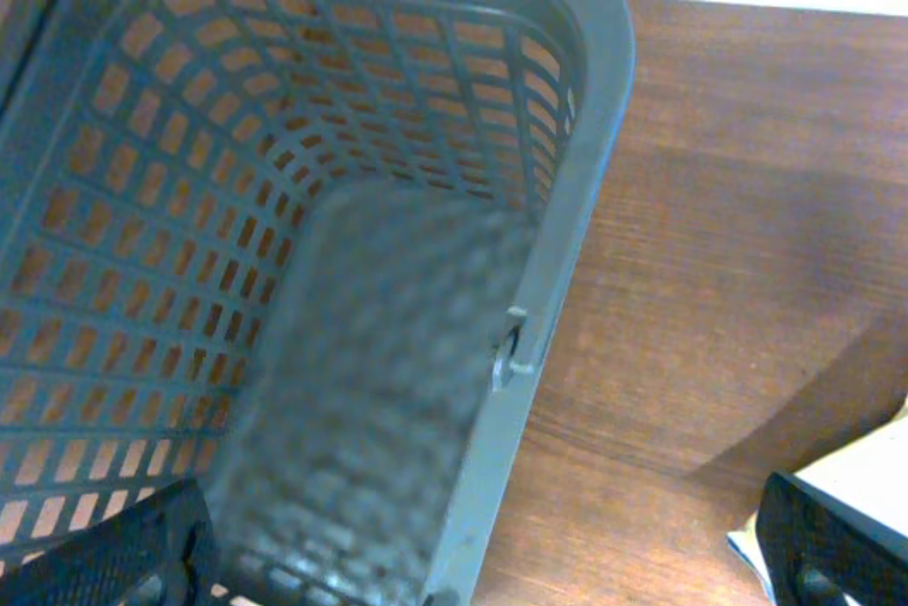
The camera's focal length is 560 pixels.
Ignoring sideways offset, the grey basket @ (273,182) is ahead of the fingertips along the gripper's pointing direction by thirty-eight centimetres.
